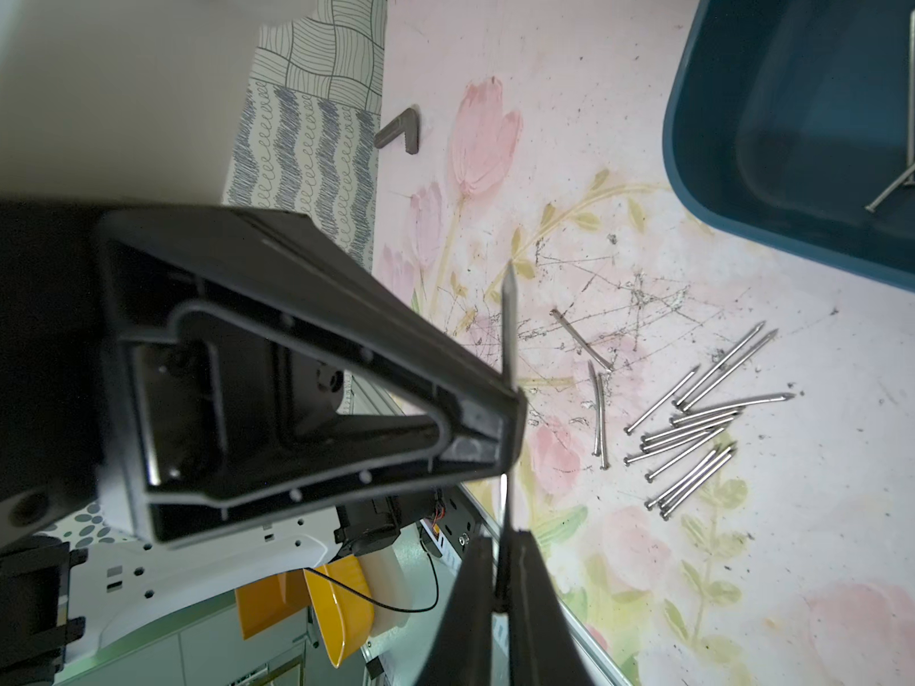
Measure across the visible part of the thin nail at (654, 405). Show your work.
Physical span ≈ 7.4 cm
Opposite edges: (625, 433), (699, 365)
Apparent span = √((699 − 625)² + (433 − 365)²) = 100 px
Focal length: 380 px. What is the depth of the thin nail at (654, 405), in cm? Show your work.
Distance from the camera = focal length × physical span ÷ apparent span = 380 × 7.4 ÷ 100 = 28.1 cm
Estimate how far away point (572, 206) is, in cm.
32.2
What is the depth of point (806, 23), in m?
0.194
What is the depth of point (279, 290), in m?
0.070
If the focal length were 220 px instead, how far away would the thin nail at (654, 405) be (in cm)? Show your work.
Distance from the camera = focal length × physical span ÷ apparent span = 220 × 7.4 ÷ 100 = 16.3 cm
